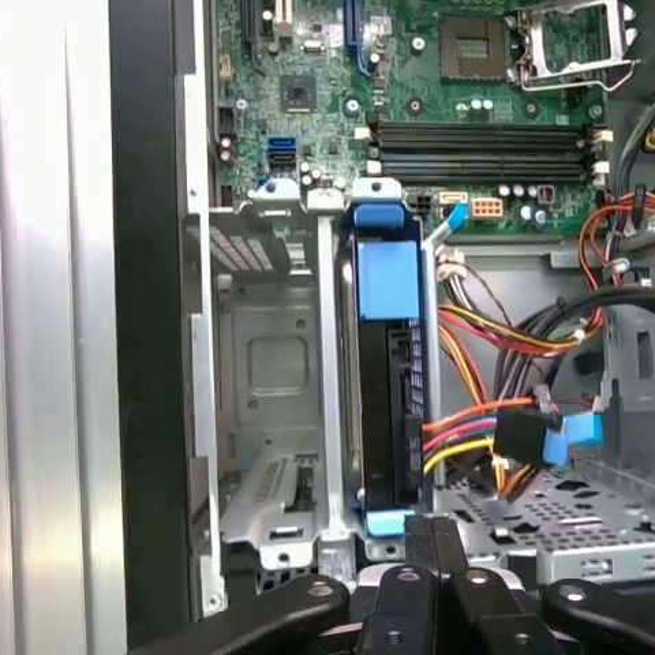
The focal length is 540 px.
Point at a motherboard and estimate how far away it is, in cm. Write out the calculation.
Position in the image: (339, 92)
Opposite edges: (216, 118), (603, 118)
Span in the image = 603 - 216 = 387 px
Physical span ≈ 24.9 cm
Distance from the camera = focal length * physical span / span in the image = 540 * 24.9 / 387 = 34.7 cm
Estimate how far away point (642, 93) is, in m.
0.364
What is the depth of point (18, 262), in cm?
32.9
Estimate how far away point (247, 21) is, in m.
0.326
